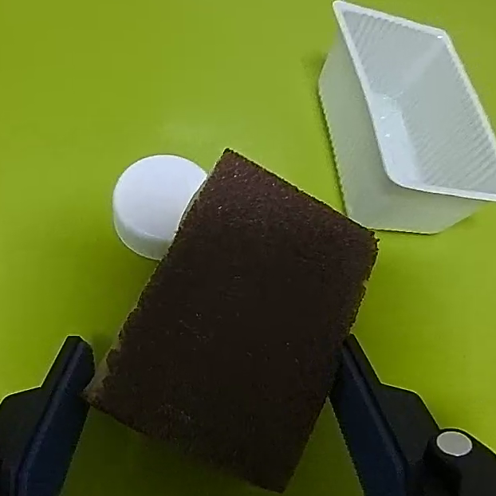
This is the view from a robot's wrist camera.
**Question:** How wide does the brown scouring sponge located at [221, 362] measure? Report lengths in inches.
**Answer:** About 1.8 inches

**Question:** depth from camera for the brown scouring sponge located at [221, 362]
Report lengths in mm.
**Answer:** About 101 millimetres

